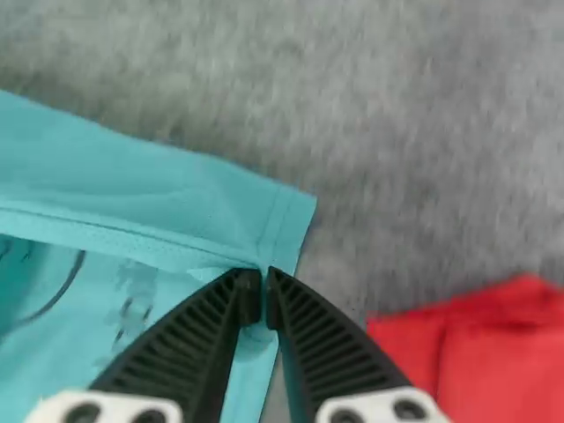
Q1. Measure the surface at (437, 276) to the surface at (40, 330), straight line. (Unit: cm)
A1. 17.9 centimeters

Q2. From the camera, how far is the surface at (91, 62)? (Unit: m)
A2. 0.180 meters

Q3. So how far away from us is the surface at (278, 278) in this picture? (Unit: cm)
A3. 12.3 centimeters

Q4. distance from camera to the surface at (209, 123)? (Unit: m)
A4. 0.186 meters

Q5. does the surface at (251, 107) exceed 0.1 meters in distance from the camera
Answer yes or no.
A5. Yes

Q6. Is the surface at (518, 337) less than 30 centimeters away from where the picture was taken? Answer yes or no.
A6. Yes

